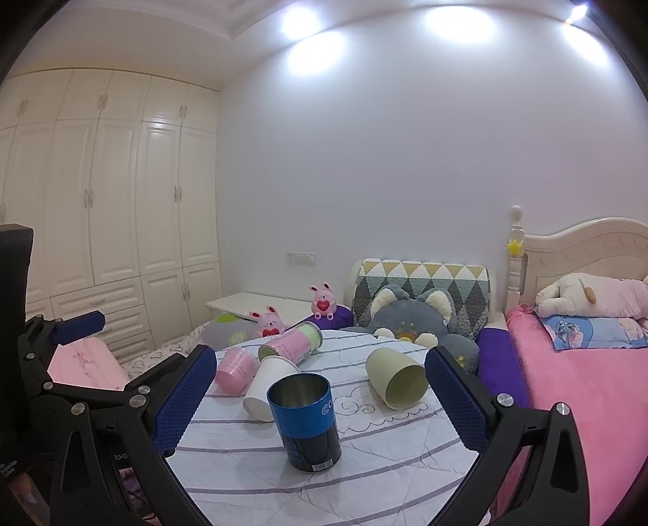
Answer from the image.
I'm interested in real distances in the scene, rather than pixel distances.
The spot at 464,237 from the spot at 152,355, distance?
74.8 in
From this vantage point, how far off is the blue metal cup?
8.3 in
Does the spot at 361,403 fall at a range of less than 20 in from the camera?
yes
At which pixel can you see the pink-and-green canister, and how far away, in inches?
294,344, 18.3 in
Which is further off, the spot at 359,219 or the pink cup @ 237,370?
the spot at 359,219
